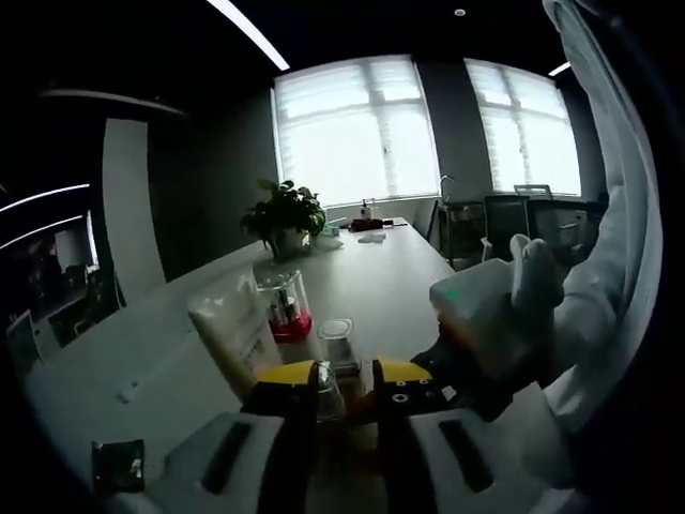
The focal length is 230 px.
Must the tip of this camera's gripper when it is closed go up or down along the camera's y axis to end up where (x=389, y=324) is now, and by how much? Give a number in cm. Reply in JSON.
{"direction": "down", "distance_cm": 6.5}

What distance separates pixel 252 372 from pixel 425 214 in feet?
4.070

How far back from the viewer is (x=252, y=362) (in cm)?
10.7

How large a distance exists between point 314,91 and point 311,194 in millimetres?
1941

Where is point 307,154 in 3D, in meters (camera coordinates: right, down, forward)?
(-0.443, -1.166, 2.364)

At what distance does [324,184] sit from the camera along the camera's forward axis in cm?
243.4

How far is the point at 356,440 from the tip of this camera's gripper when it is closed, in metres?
0.129

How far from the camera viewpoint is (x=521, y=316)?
0.080 meters

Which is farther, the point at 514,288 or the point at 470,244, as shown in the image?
the point at 470,244

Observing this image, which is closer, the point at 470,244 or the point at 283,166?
the point at 470,244

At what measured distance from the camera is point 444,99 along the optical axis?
1.891 m

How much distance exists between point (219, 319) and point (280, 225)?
86.8 centimetres

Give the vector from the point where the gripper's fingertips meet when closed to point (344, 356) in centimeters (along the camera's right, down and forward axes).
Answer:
(0.1, 2.7, 4.0)

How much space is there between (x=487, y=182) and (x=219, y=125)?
10.870ft

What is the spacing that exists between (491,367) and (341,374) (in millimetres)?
115

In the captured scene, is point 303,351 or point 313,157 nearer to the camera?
point 303,351

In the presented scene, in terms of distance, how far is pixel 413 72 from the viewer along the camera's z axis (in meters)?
1.893

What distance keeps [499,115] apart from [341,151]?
79.25 inches

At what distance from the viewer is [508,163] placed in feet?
6.518

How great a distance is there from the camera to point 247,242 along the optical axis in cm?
253.1

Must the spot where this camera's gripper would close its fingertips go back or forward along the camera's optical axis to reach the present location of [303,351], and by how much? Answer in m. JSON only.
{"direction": "forward", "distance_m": 0.039}

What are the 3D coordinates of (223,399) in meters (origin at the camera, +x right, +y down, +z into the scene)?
(-0.163, 0.188, 0.220)

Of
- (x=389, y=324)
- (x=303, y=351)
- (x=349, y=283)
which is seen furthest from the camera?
(x=349, y=283)

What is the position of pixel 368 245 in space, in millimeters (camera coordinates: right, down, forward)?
(95, -48, 965)

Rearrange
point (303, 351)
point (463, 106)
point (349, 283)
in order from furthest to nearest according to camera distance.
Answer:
point (463, 106) > point (349, 283) > point (303, 351)

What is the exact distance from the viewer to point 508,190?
2079mm

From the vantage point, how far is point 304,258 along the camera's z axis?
2.976 feet
